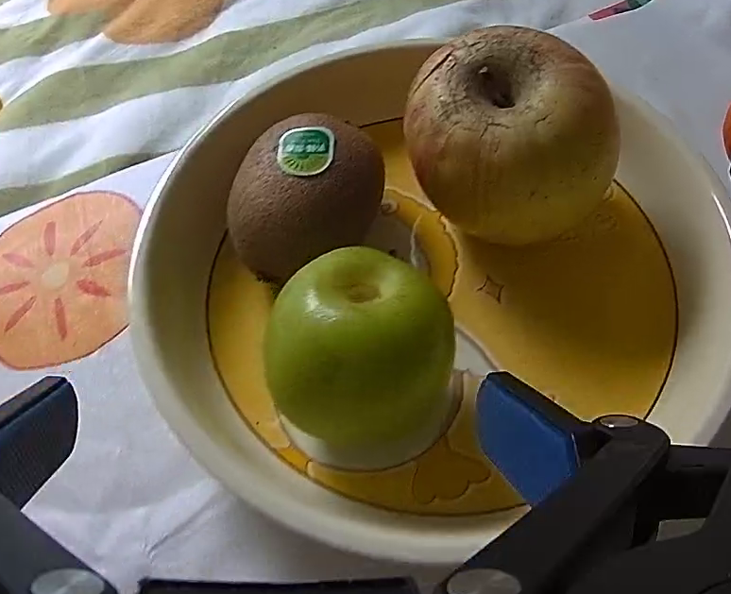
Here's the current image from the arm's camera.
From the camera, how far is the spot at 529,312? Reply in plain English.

Along the camera's viewing axis, the spot at 529,312 is 23.1 centimeters out.

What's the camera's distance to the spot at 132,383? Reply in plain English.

The spot at 132,383 sits 22.9 centimeters from the camera.

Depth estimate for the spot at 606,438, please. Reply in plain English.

In camera coordinates, the spot at 606,438 has a depth of 10.5 centimeters.

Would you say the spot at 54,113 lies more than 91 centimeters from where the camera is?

No.

